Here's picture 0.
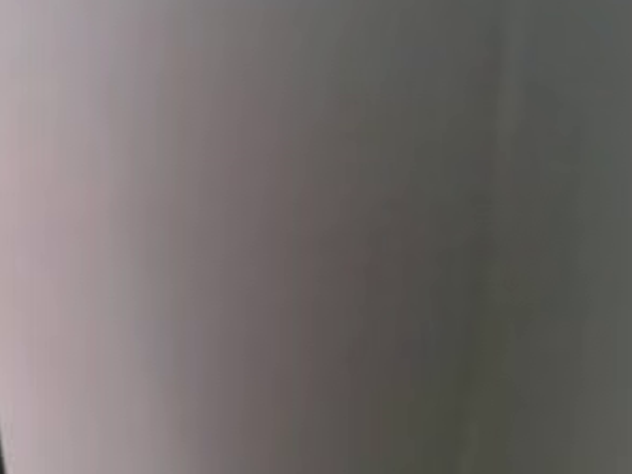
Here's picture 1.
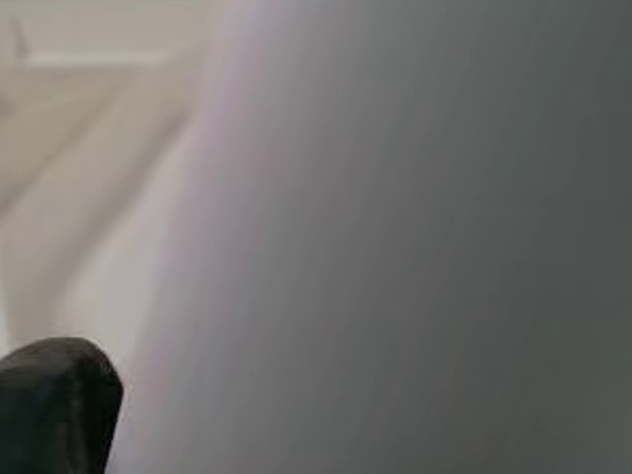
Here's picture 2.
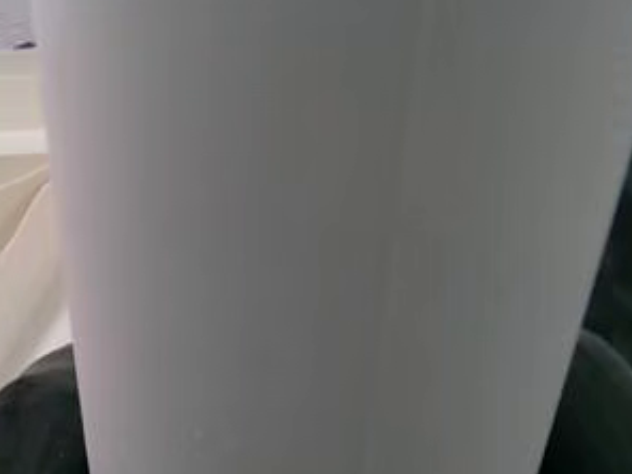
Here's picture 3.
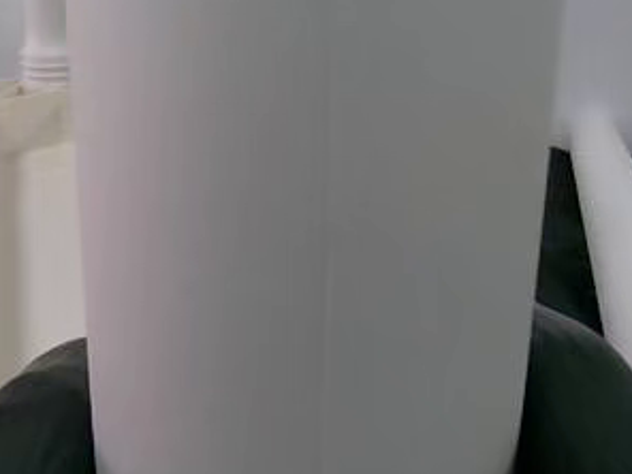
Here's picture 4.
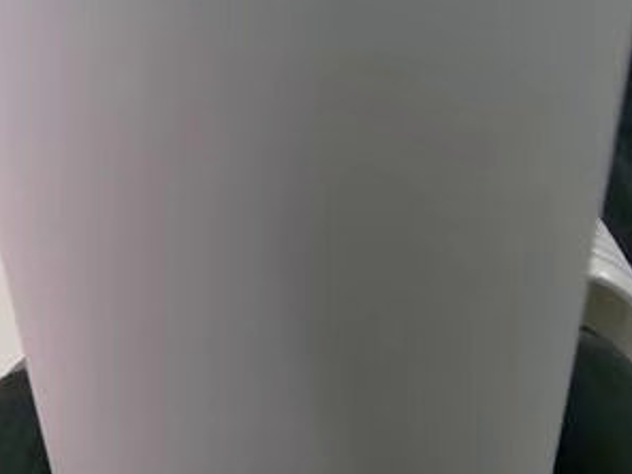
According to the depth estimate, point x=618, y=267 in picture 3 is 11.9 in from the camera.
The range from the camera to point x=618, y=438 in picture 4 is 2.5 in.
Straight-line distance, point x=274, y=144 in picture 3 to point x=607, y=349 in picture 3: 1.4 in.
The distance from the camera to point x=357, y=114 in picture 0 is 2.0 in.
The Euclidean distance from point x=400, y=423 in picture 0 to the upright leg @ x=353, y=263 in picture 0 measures 0.5 in.
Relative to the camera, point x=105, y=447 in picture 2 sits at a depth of 2.3 in.
